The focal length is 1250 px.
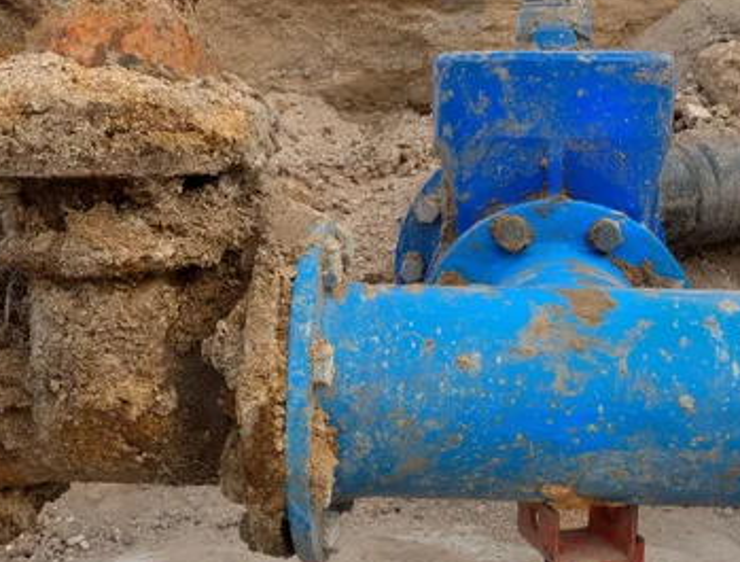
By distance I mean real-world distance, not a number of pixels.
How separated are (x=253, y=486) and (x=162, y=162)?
30 cm

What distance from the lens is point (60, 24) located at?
47.1 inches

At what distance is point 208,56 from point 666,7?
11.3 feet

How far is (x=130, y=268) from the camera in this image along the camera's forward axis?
3.77 ft

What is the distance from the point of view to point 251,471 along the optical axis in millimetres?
1078

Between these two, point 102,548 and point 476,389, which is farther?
point 102,548

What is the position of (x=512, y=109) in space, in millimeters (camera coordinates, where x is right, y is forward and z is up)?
(201, 1760, 242)

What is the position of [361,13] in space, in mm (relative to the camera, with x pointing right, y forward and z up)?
(-29, 4283, 914)

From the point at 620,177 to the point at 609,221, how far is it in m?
0.19

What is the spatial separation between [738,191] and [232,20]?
1.75 metres

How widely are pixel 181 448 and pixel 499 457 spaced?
304 millimetres

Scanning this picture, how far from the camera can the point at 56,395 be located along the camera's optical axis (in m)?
1.16

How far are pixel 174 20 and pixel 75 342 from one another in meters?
0.33

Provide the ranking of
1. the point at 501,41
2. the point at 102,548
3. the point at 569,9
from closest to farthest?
the point at 569,9 < the point at 102,548 < the point at 501,41

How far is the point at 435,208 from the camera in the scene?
1.94m

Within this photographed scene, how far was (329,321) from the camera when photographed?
1115 mm

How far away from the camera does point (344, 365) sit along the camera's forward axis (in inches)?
43.0

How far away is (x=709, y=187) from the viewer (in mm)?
3552

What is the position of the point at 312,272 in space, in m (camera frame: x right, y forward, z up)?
(-0.05, 1.11, 0.01)

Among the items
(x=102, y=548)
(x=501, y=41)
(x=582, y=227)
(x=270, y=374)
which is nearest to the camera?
(x=270, y=374)

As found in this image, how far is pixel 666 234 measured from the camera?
11.7ft

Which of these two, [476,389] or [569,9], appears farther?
[569,9]

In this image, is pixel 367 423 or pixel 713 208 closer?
pixel 367 423
